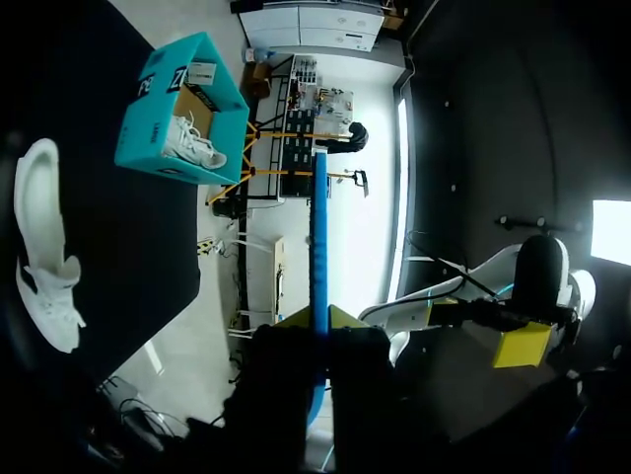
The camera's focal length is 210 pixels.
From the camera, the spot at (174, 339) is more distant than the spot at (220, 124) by 0.67 m.
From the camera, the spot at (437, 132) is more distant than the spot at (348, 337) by 2.73 m.
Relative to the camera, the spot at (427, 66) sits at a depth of 2.44 m.
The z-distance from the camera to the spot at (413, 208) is 2.83 m.
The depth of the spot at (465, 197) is 2.47 m.
